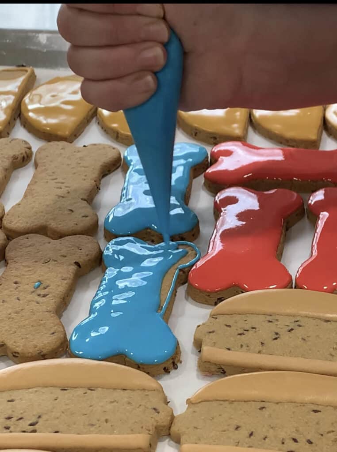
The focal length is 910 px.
Q1. how about the yellow-orange icing cookie seen at [57, 110], is it farther than 90 centimeters from the camera
True or false?
A1. false

Q2. Please estimate how far the red frosted bone cookie seen at [245, 244] lies from the yellow-orange icing cookie seen at [57, 110].
A2. 21.9 centimeters

Q3. From the camera, how far is the spot at [193, 85]?
A3. 57.5 centimeters

